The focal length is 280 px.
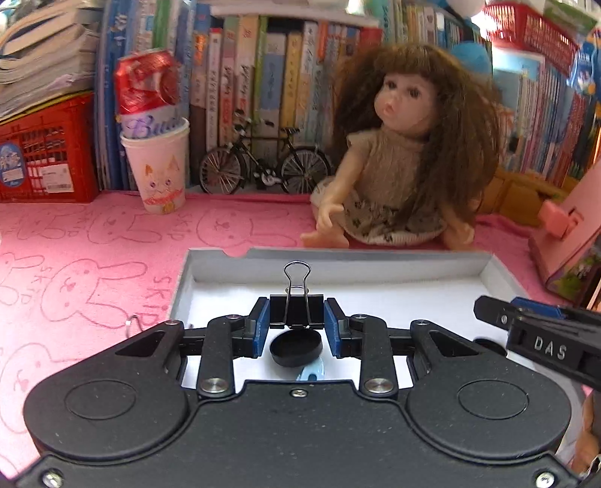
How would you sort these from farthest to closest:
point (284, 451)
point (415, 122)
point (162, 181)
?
point (162, 181)
point (415, 122)
point (284, 451)

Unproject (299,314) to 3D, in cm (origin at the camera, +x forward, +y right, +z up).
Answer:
(15.5, 0.0, -4.4)

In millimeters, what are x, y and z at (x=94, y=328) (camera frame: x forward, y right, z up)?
(163, -155, -69)

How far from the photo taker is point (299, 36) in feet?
0.946

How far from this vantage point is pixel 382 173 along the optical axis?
0.282 meters

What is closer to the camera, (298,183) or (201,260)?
(201,260)

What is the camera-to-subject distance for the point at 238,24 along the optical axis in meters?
0.262

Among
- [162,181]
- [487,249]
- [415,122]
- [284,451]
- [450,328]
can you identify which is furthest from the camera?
[487,249]

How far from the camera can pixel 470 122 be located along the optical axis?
0.207 meters

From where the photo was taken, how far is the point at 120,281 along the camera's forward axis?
208mm

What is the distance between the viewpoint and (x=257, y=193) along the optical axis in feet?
1.165

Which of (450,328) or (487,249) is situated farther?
(487,249)

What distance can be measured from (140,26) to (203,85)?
0.120 metres

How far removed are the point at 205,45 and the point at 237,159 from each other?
156mm

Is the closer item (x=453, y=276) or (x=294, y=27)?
(x=453, y=276)

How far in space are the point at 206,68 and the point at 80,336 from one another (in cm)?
31.8

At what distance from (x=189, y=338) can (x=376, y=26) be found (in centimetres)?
36.8

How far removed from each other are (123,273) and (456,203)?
33.9 centimetres

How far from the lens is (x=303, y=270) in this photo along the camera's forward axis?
0.729ft

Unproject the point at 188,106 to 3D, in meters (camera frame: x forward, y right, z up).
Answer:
(0.313, -0.142, 0.167)

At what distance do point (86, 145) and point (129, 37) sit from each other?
0.151m

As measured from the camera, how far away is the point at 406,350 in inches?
3.63

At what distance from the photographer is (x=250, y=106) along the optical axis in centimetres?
32.9
